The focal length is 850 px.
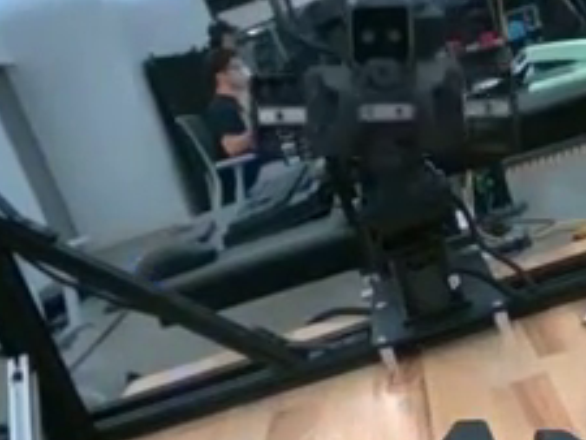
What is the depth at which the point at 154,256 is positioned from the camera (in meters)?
1.174

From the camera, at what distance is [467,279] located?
800mm

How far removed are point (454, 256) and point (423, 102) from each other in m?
0.256

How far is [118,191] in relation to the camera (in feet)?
18.420

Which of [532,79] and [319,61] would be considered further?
[532,79]

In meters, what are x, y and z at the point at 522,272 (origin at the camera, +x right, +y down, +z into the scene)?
(0.220, 0.049, 0.786)

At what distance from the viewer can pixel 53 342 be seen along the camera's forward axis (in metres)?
0.796

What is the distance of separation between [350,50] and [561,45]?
53.4cm

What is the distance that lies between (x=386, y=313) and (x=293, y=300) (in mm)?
304

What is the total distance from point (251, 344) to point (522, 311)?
0.251m

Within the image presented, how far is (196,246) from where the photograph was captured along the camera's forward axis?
3.893 feet

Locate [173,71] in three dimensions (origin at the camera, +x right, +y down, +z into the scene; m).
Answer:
(-0.682, -0.866, 5.326)

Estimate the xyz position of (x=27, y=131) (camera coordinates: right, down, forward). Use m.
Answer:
(-1.575, -0.514, 5.498)

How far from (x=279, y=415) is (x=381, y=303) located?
0.172 m

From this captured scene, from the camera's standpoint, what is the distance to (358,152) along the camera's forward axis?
591 mm

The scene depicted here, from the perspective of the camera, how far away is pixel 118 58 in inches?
218.20

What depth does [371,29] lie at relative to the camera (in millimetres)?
611

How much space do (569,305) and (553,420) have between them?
0.688 feet

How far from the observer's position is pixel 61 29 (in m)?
5.477
